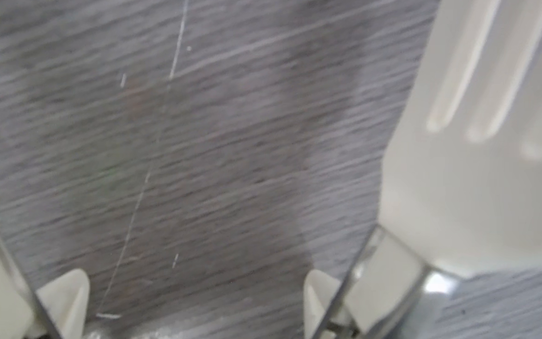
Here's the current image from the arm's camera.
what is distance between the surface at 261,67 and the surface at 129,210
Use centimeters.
5.2 centimeters

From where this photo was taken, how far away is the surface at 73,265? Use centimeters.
7.7 centimeters

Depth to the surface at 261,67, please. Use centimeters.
9.0 centimeters

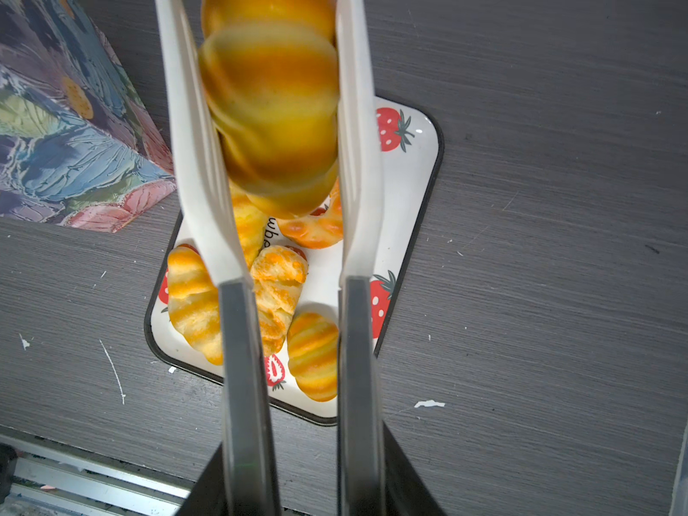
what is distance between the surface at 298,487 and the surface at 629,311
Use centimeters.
42.6 centimeters

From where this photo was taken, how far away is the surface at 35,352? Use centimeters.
31.5 centimeters

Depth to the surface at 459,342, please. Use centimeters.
35.5 centimeters

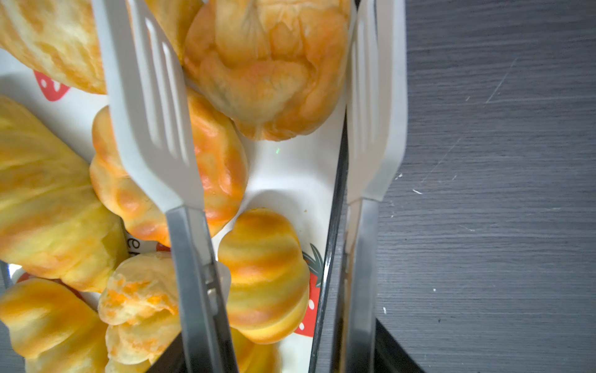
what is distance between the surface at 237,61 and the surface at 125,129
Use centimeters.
6.1 centimeters

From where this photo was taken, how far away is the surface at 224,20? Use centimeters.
9.1 centimeters

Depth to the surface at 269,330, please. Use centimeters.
13.0 centimeters

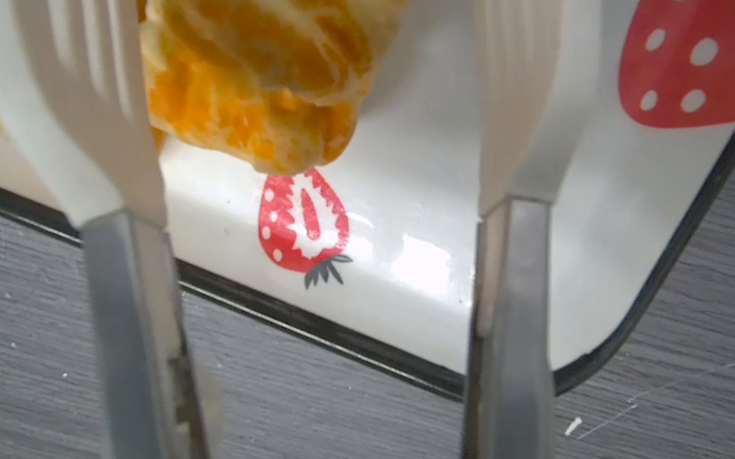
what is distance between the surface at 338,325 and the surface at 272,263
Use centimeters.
3.0 centimeters

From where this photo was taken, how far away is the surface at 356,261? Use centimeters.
17.7 centimeters

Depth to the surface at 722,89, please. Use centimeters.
15.0 centimeters

